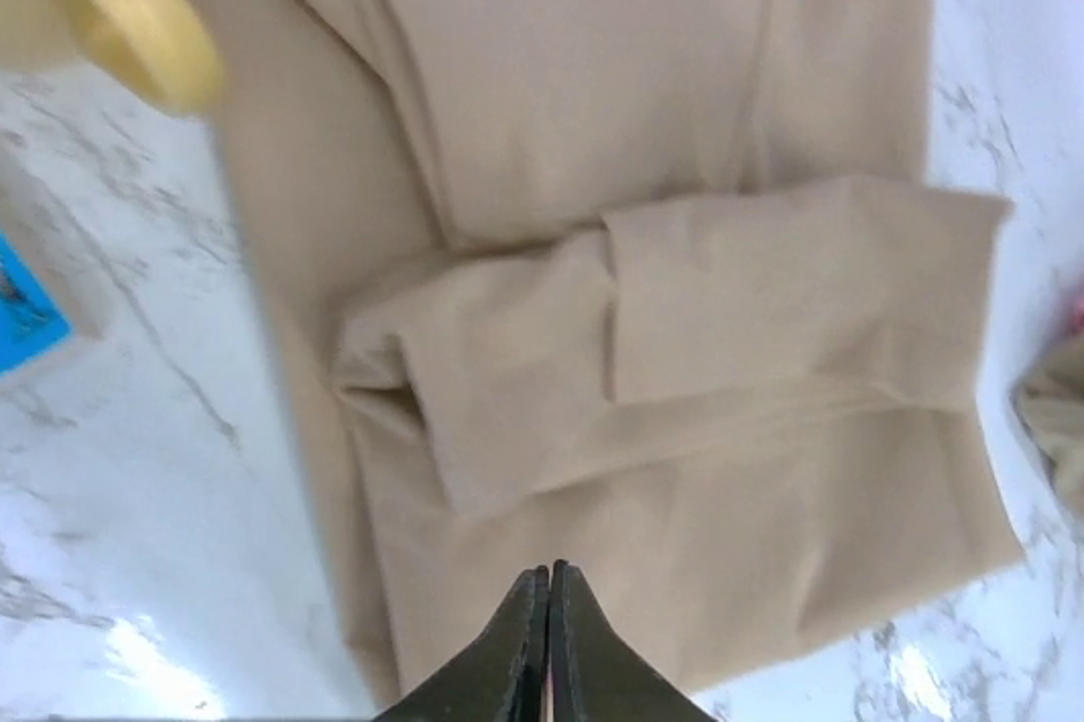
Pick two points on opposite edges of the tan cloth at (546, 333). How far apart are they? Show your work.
True size ≈ 21.5 cm
Edges: (280, 345), (983, 315)
Size in pixels = √((983 - 280)² + (345 - 315)²) = 704 px
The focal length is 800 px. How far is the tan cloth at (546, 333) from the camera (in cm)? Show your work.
Distance = focal length · true size / size in pixels = 800 · 21.5 / 704 = 24.4 cm
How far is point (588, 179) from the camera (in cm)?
24.7
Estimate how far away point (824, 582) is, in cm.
29.2
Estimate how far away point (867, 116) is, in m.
0.281
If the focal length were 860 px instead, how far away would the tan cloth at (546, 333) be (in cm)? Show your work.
Distance = focal length · true size / size in pixels = 860 · 21.5 / 704 = 26.3 cm
